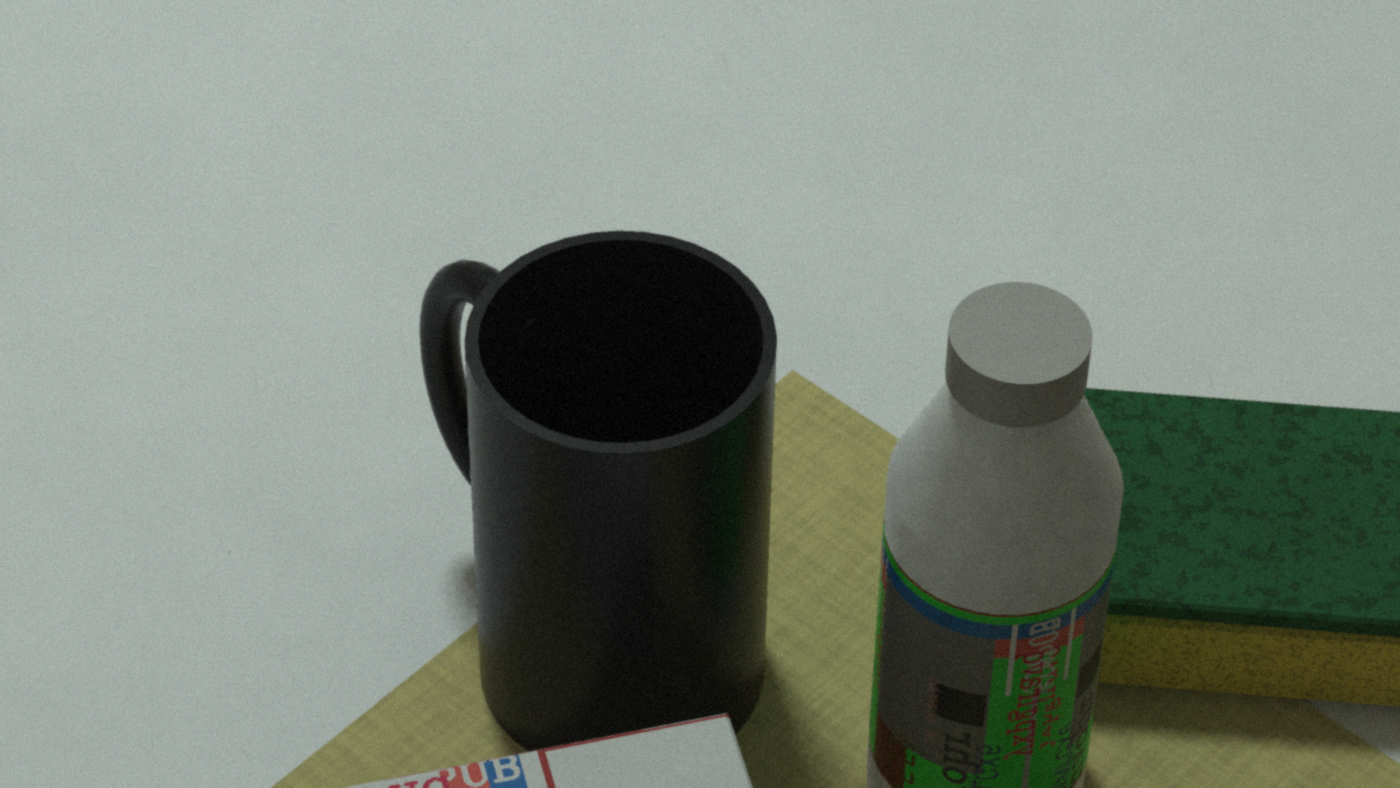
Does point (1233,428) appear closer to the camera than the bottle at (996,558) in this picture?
Nope
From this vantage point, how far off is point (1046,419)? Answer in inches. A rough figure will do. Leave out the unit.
31
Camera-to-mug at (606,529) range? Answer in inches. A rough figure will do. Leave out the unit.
33
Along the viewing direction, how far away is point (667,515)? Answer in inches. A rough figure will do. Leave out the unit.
33
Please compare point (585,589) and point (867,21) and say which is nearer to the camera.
point (585,589)
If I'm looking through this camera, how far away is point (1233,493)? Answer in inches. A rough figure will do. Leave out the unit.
36
